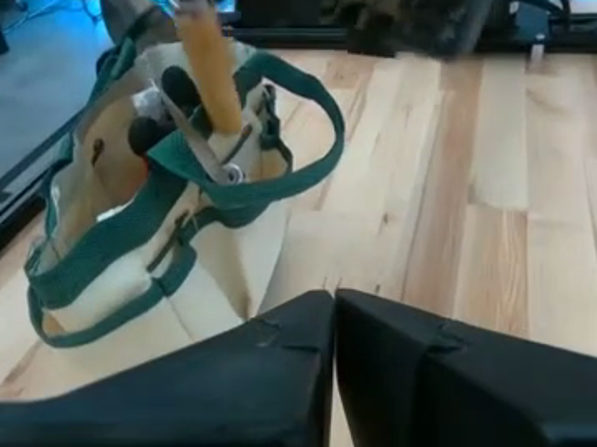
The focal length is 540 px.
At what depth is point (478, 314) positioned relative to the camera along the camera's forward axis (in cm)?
33.7

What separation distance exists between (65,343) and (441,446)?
0.209 m

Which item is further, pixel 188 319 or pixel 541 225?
pixel 541 225

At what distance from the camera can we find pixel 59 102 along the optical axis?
2817 mm

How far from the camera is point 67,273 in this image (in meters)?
0.219

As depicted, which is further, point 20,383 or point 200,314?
point 20,383

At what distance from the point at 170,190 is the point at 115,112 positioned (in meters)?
0.072

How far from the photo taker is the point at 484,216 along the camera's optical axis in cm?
40.7

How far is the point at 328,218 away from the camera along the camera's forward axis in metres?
0.425

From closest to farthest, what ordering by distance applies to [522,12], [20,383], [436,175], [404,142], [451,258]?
[20,383] → [451,258] → [436,175] → [404,142] → [522,12]

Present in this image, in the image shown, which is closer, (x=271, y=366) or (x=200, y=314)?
(x=271, y=366)

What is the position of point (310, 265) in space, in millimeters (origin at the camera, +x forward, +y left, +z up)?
(387, -8, -30)

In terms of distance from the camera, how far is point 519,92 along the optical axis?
0.547 meters

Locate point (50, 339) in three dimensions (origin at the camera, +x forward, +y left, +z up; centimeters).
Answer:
(23.2, 10.8, -5.1)

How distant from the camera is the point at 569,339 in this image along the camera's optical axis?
0.317m

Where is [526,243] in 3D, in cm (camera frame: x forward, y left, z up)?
(38.0, -15.9, -1.4)

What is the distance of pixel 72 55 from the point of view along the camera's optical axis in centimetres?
336.1

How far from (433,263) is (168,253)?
201 mm

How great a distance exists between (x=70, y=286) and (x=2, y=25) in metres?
4.612

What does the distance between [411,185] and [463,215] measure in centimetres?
5.4

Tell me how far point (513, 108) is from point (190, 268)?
1.286ft

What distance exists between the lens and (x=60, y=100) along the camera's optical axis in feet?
9.307

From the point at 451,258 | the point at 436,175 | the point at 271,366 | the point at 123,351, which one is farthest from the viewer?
the point at 436,175
